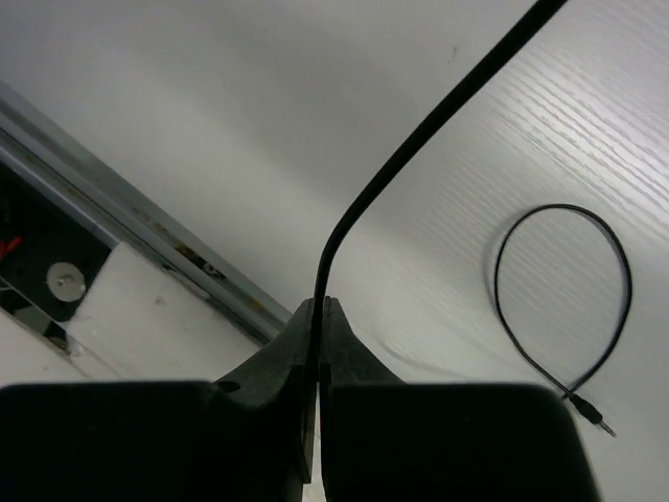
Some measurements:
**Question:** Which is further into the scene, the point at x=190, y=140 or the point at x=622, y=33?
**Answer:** The more distant is the point at x=190, y=140.

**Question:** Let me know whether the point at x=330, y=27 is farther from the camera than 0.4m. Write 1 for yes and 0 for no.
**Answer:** 0

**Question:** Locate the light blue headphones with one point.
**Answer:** I can't tell, because I don't see any light blue headphones.

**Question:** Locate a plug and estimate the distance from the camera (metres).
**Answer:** x=598, y=420, 0.249m

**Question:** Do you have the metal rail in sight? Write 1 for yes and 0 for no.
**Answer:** 1

